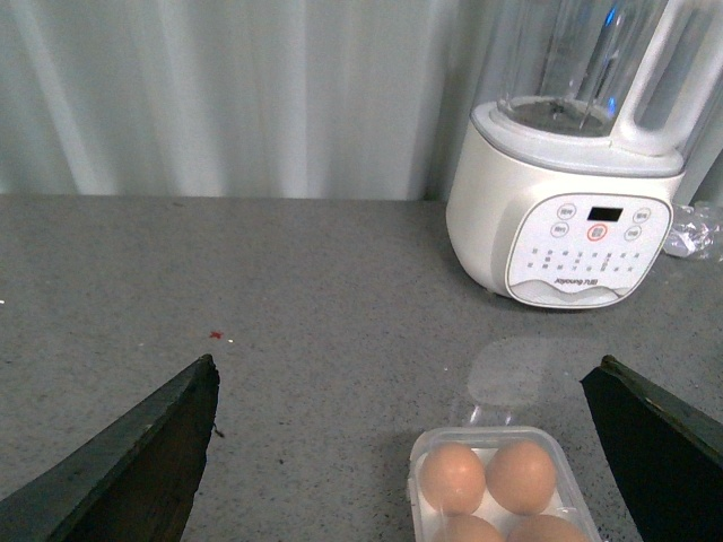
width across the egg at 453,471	3.9cm
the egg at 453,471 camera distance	27.8cm
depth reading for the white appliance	43.2cm
